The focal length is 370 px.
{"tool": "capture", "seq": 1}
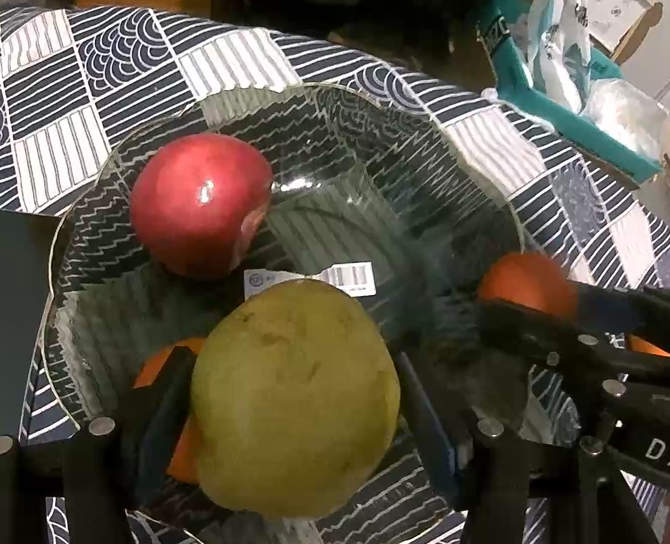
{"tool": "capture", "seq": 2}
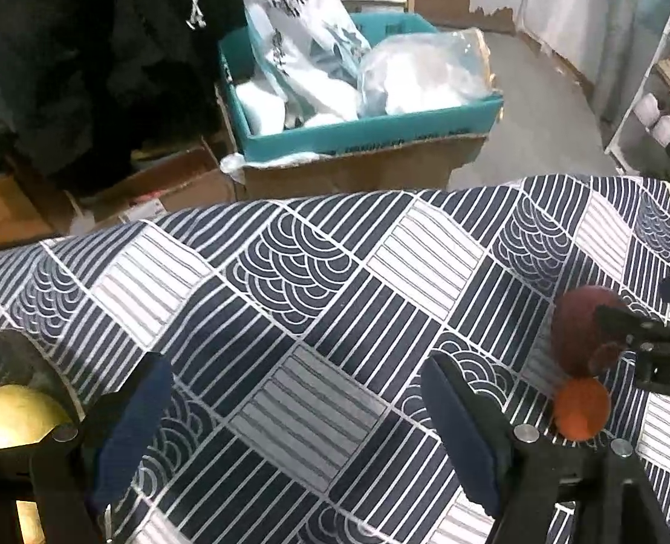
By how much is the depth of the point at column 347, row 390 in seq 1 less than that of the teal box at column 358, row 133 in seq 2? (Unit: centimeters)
30.9 cm
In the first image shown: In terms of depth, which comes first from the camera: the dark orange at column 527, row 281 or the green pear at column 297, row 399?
the green pear
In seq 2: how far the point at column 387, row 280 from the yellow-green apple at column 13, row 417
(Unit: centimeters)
approximately 26.6 cm
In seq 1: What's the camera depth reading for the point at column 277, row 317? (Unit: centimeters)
approximately 9.3 cm
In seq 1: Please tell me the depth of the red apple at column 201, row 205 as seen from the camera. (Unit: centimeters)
approximately 15.0 cm
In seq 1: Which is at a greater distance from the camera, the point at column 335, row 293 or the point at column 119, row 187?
the point at column 119, row 187
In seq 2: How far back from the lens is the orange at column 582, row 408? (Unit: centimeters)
approximately 20.1 cm
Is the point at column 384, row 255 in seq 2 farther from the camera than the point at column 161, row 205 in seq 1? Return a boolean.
true
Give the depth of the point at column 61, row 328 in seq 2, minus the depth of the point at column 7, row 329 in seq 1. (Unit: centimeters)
7.7 cm
